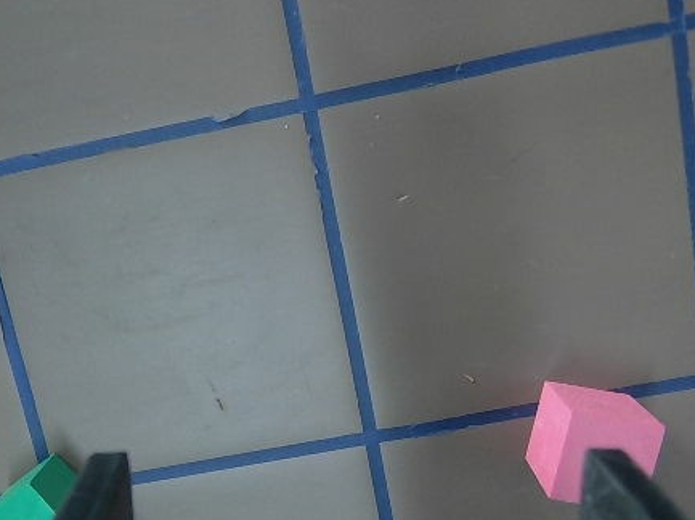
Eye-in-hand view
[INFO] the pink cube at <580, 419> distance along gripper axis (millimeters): 287
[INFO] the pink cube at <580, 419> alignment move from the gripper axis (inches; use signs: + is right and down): [6, 4]
